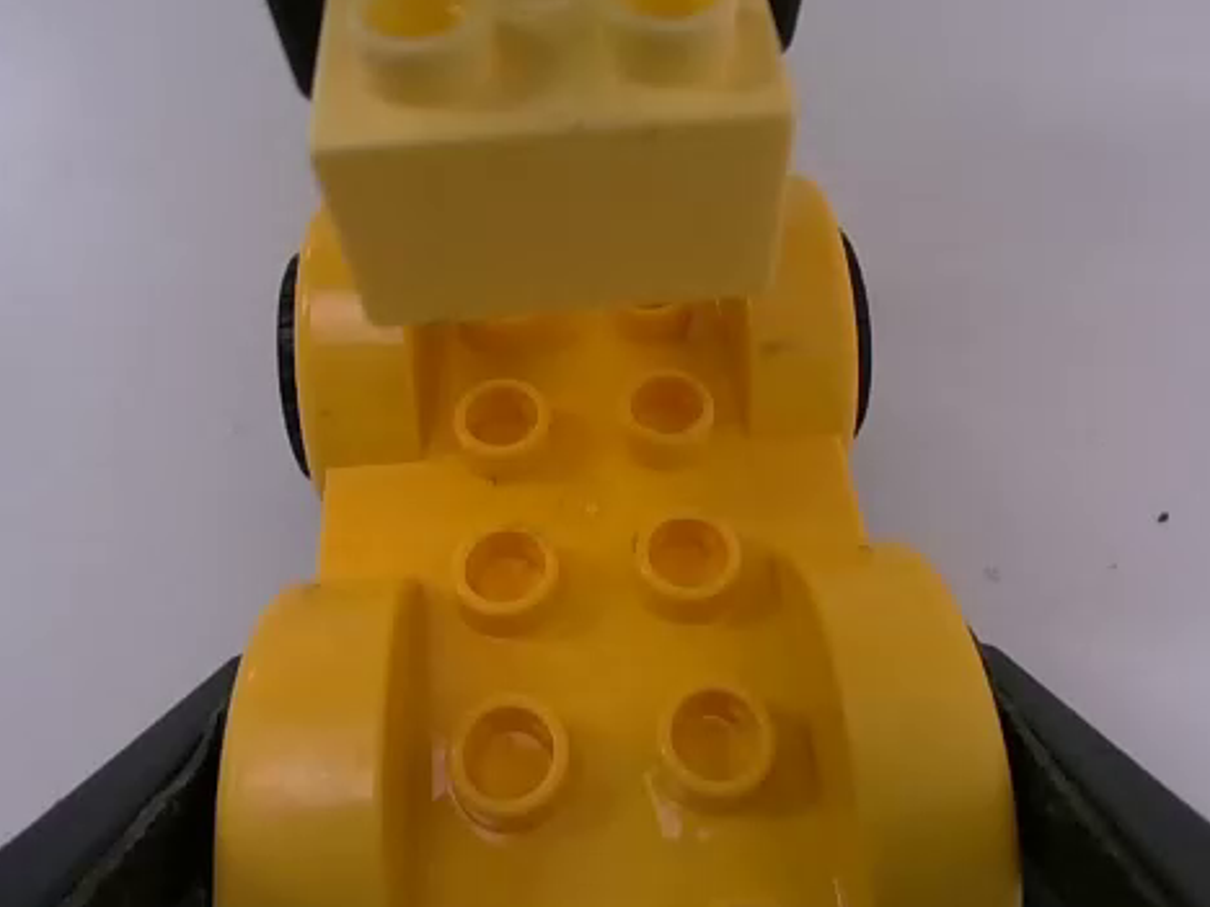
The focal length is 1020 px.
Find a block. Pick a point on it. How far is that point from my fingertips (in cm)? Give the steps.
Where the fingertips would meet: pixel (620, 708), depth: about 9.5 cm
Block: pixel (559, 200), depth: about 7.2 cm
Ahead = object depth - fingertip depth = 7.2 - 9.5 = -2.3 cm
Right of the fingertips: about -0.4 cm
Down from the fingertips: about -4.5 cm
Distance = sqrt(ahead^2 + right^2 + down^2) = sqrt((-2.3)^2 + (-0.4)^2 + (-4.5)^2) = 5.1 cm
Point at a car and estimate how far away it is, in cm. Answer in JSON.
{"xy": [593, 494], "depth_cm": 9.8}
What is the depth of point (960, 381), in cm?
13.0
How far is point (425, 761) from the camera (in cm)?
8.2
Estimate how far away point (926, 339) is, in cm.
13.5
